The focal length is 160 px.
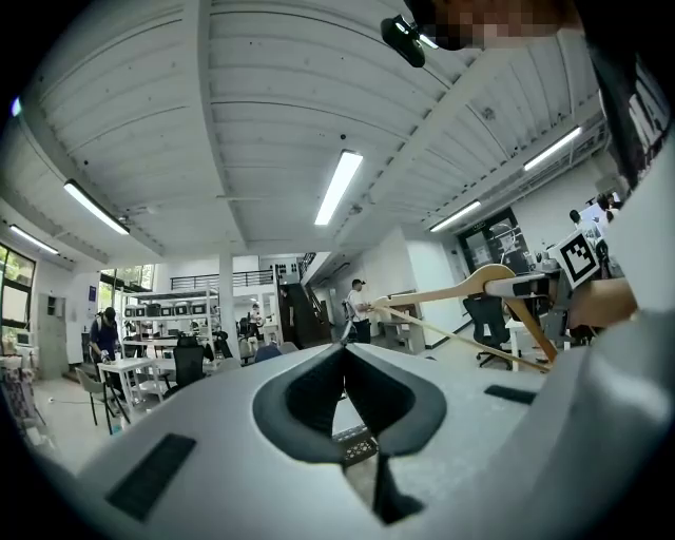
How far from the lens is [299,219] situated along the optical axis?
2695mm

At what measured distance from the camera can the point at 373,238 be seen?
4.04 m

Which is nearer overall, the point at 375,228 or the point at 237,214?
the point at 237,214

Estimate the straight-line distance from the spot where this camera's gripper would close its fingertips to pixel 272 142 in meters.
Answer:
1.83

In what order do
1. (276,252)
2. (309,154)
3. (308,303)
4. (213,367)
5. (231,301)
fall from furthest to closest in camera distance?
(308,303) > (276,252) > (231,301) > (213,367) > (309,154)

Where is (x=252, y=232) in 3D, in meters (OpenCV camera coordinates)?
(-1.639, -0.670, 2.754)

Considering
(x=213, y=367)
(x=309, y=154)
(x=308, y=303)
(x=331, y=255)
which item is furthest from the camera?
(x=308, y=303)

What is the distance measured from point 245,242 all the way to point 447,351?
434.8 centimetres

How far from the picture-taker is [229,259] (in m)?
2.79

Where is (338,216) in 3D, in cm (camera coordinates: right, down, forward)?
(-2.7, -94.6, 285.0)

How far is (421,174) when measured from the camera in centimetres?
200.9

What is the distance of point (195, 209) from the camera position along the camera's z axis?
1749mm

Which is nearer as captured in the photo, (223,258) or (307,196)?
(307,196)

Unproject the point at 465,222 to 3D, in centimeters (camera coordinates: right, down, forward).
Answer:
(319.5, -116.7, 334.0)

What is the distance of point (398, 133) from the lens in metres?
1.34

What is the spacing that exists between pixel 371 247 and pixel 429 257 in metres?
1.48

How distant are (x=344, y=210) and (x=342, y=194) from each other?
101.2 centimetres

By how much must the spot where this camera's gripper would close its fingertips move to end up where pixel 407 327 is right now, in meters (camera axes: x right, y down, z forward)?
(1.342, 1.129, 2.800)

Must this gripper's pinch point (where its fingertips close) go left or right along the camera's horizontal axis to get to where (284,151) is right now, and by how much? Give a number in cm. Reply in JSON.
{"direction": "left", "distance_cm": 57.7}

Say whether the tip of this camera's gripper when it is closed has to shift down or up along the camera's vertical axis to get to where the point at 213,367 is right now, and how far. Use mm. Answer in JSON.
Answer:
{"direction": "down", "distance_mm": 1447}

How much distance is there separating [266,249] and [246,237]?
0.47 m

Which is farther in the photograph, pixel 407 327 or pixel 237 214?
pixel 407 327

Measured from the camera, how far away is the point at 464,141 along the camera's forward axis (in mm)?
1391

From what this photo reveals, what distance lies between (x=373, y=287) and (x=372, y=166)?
10.719 feet

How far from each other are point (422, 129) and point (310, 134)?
3.772 ft

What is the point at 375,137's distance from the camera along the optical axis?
1380 mm

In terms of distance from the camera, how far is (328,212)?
1.97 meters
